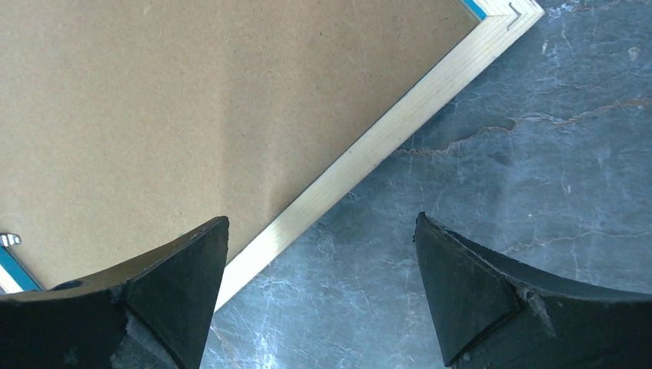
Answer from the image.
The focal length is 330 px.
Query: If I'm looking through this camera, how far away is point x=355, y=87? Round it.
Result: Looks like 16 cm.
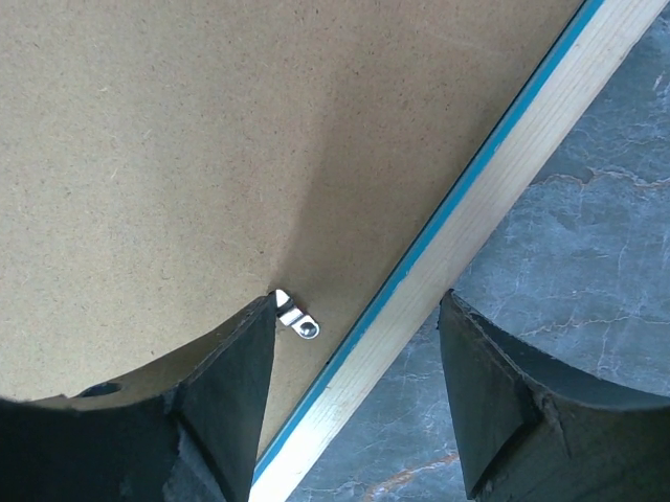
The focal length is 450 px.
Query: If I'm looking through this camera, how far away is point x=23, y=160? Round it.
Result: Looks like 14 cm.
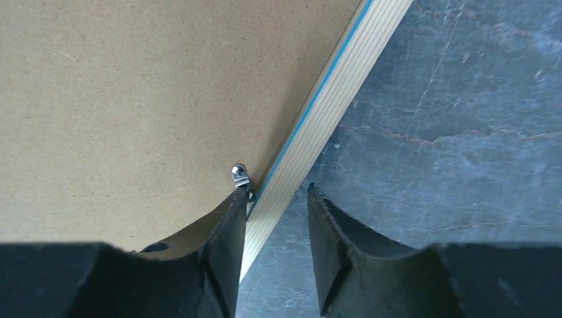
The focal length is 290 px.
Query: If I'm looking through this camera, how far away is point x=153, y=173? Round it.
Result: Looks like 15 cm.
